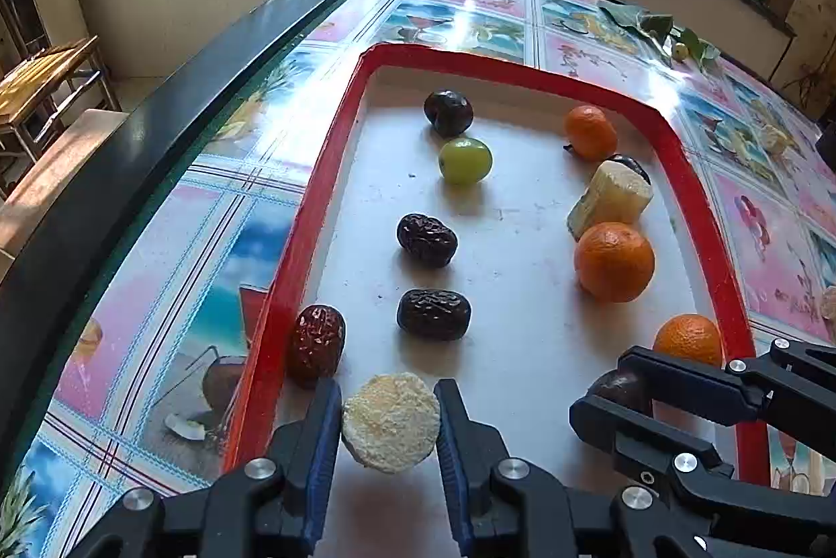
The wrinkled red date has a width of 1.8 centimeters.
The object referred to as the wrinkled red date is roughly 2.9 centimeters long.
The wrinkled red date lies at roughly 13.5 centimeters from the camera.
